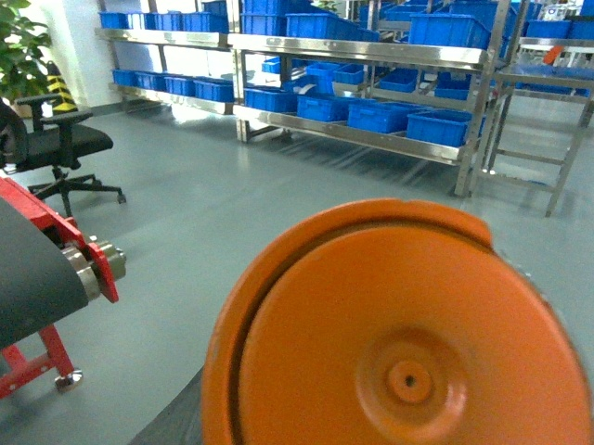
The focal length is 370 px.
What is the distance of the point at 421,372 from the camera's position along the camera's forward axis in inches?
3.96

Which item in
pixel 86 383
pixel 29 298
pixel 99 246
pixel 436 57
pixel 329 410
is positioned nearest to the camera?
pixel 329 410

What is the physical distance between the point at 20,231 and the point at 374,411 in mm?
635

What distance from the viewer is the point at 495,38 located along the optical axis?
2.03m

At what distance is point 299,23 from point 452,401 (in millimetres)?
2842

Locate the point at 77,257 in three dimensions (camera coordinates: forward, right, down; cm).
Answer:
(53.2, -32.3, 3.8)

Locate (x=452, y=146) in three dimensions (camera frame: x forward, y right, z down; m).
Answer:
(2.317, 0.929, -0.532)

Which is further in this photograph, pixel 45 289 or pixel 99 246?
pixel 99 246

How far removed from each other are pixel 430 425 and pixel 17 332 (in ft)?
1.80

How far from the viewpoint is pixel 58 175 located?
2.23 metres

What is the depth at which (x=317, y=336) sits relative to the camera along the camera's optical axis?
0.10 meters

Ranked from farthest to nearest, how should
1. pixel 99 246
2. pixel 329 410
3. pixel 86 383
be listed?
pixel 86 383 → pixel 99 246 → pixel 329 410

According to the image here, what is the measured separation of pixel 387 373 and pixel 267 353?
3.3 centimetres

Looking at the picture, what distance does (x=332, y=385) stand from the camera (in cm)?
10.1

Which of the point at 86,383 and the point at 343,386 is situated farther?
the point at 86,383

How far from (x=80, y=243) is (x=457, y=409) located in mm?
613

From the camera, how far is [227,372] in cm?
10.1

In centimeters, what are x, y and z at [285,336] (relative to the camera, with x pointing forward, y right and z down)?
(10.3, -0.5, 2.9)

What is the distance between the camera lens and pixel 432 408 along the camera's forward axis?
9.6cm

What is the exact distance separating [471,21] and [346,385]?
2.38 meters

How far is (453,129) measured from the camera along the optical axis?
228.2cm

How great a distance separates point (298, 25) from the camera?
100.09 inches

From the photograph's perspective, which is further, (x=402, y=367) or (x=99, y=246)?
(x=99, y=246)
